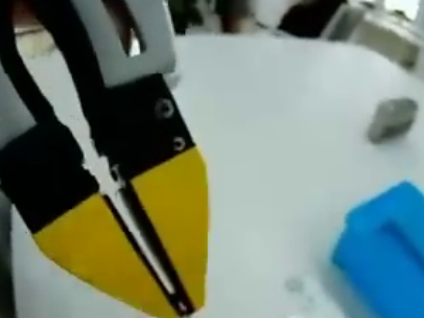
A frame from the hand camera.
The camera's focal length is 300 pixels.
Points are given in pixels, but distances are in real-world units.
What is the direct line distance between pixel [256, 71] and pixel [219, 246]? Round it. approximately 43 cm
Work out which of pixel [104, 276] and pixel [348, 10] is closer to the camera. pixel [104, 276]
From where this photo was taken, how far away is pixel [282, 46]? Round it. approximately 79 cm
